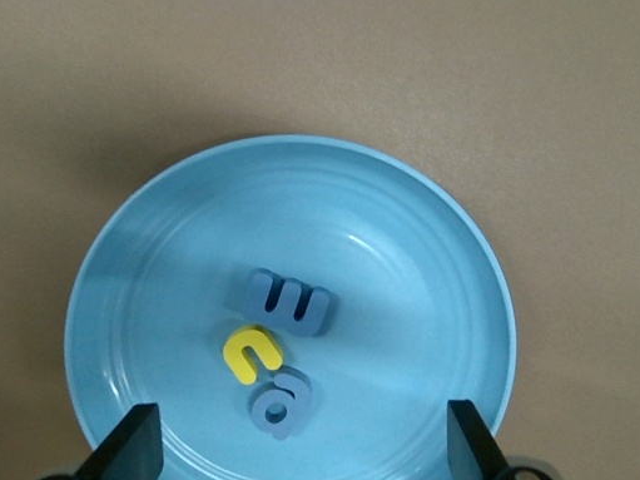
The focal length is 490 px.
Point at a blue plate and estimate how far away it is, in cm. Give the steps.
Location: (325, 211)
Edges: (67, 332), (514, 332)
Apparent span = 514 - 67 = 447 px
Physical span: about 19.2 cm
Depth = focal length * physical span / apparent span = 490 * 19.2 / 447 = 21.0 cm
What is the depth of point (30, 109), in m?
0.210
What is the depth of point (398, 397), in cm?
23.5
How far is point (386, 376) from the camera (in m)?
0.234
